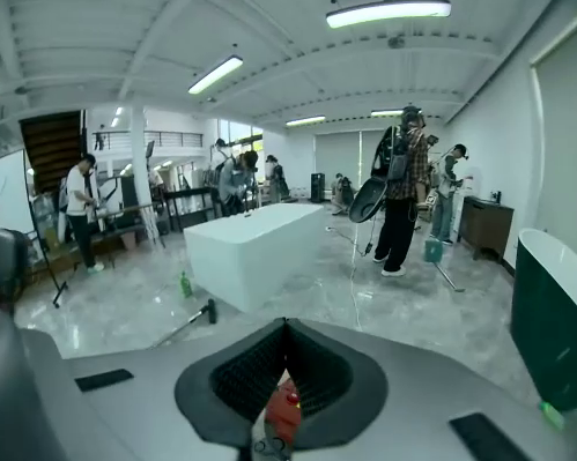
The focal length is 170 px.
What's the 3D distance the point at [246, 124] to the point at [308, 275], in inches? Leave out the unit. 189.7
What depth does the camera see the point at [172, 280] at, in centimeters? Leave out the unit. 168.0
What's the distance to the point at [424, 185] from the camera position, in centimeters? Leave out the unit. 108.7
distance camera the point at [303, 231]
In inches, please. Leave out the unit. 69.5
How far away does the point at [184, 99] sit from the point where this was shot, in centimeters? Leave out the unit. 296.7
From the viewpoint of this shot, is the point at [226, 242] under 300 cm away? yes
